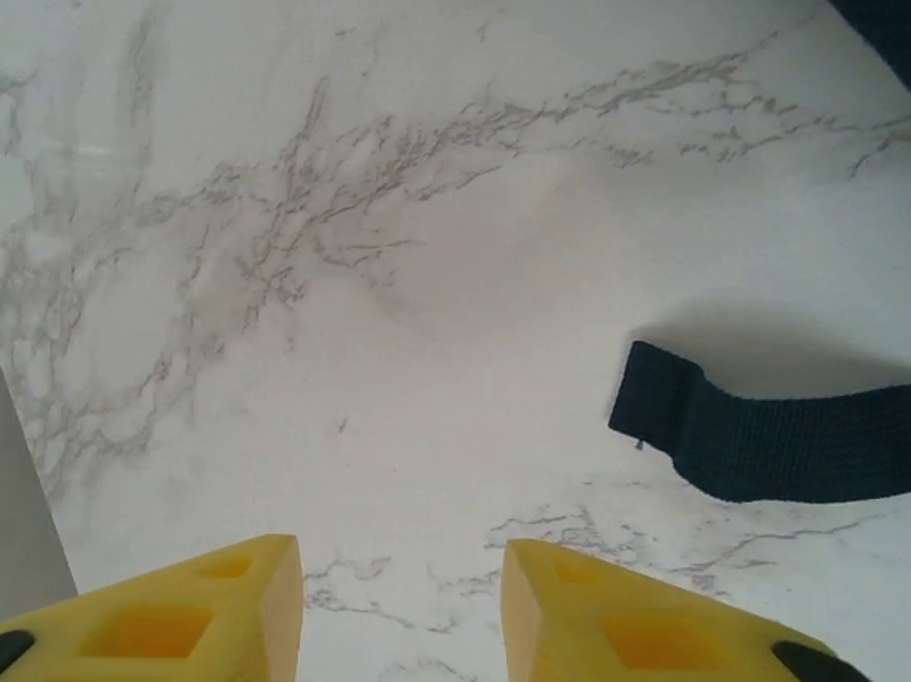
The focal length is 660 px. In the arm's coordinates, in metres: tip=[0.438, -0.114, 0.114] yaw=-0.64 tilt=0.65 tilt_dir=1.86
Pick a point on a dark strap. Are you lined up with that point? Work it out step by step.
Dark strap: at (773, 443)
Going straight down, the gripper lands at: (607, 466)
Offset right in the image ≈ 0.041 m
Offset up in the image ≈ 0.015 m
Image right, in the arm's axes = (cos(yaw), sin(yaw)) = (cos(-0.64), sin(-0.64)) = (0.802, -0.597)
Image up, in the arm's axes = (-sin(yaw), cos(yaw)) = (0.597, 0.802)
Move = offset right × image right + offset up × image up = 0.041 × (0.802, -0.597) + 0.015 × (0.597, 0.802) = (0.042, -0.012) m
Goal = tip + move = (0.438, -0.114) + (0.042, -0.012) = (0.480, -0.126) m
Distance to move = √(0.042² + (-0.012)²) = 0.044 m
Lined up (within 0.02 m)? 0.044 ≥ 0.02, so no
